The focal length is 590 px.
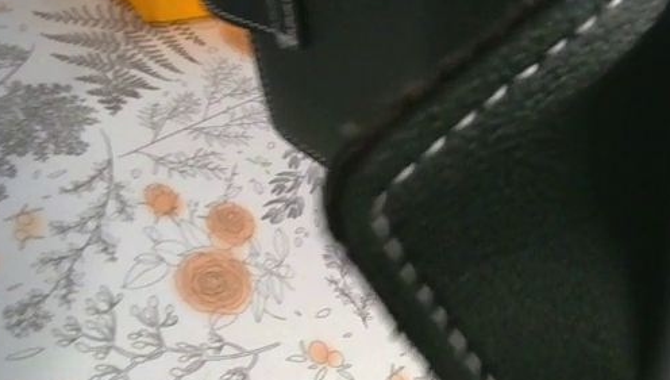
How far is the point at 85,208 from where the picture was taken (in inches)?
11.86

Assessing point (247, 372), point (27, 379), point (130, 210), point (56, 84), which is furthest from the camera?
point (56, 84)

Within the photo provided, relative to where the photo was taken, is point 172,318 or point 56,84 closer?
point 172,318

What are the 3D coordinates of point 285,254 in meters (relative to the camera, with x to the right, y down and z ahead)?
(-0.028, 0.037, 0.334)

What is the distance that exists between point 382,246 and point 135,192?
298 millimetres

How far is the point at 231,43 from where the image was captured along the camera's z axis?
436 mm

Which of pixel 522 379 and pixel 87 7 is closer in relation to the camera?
pixel 522 379

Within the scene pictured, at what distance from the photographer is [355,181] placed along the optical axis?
1.63 inches

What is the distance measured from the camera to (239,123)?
0.388 metres

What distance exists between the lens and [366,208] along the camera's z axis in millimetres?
42

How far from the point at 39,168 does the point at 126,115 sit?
0.064 meters

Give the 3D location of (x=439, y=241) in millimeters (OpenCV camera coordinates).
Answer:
(8, 4, 45)

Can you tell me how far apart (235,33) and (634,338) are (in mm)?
425

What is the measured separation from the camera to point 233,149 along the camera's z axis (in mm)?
370

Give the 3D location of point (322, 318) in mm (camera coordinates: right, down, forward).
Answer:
(-7, 70, 316)

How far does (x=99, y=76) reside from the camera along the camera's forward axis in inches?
14.28

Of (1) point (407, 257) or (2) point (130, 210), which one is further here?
(2) point (130, 210)

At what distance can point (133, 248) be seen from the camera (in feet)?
0.976

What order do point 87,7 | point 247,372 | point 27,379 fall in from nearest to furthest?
point 27,379 → point 247,372 → point 87,7

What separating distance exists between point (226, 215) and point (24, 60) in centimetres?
14.6

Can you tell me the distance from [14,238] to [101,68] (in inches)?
5.27

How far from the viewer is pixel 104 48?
0.381 m

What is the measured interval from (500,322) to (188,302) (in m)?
0.260
